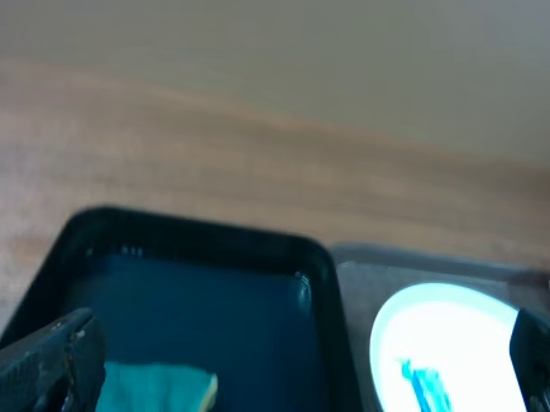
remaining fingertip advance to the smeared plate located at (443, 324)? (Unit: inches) 7.3in
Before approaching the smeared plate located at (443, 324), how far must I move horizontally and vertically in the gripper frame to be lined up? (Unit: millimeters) 113mm to the right, 182mm down
